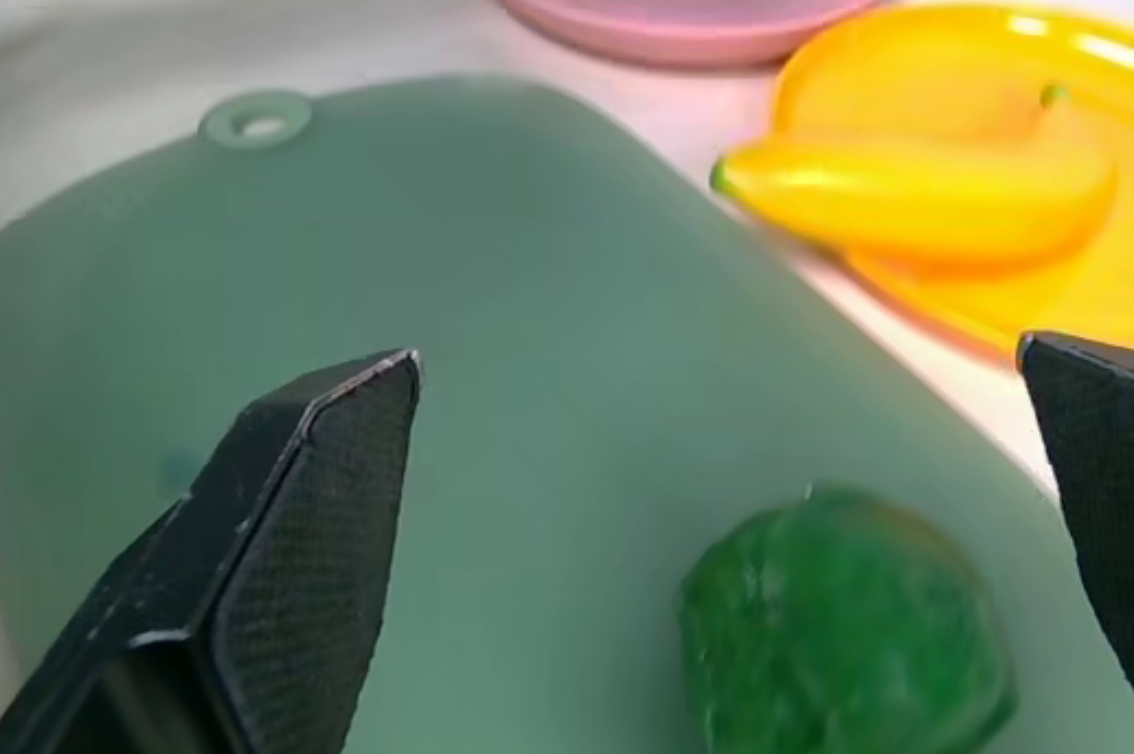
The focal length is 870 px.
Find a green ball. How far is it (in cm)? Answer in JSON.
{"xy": [849, 669], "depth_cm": 12.9}
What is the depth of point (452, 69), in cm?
34.2
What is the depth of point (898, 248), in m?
0.253
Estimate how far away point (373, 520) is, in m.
0.083
